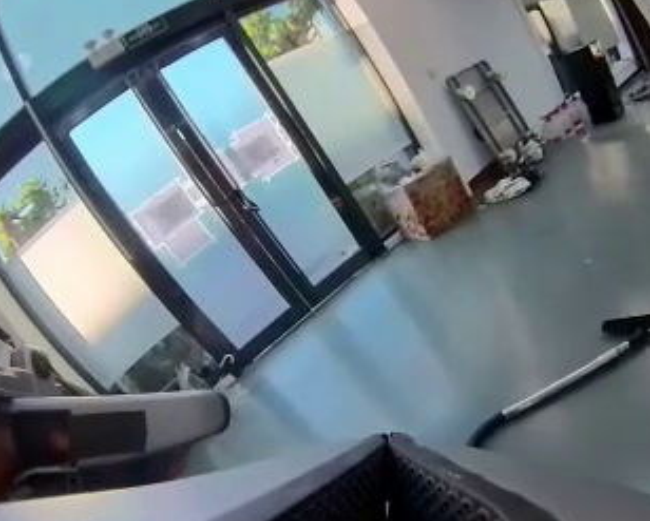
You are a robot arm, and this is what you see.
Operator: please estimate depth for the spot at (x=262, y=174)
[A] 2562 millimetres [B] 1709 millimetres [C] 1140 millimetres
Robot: A
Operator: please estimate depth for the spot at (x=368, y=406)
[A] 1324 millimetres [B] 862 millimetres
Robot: A
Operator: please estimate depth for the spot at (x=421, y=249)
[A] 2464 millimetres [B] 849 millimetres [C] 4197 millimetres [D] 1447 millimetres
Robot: A
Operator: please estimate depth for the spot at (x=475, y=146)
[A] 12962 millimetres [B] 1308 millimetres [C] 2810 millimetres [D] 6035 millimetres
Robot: C
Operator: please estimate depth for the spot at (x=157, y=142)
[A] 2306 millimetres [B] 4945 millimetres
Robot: A
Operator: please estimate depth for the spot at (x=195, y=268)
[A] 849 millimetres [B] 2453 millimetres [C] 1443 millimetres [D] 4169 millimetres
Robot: B
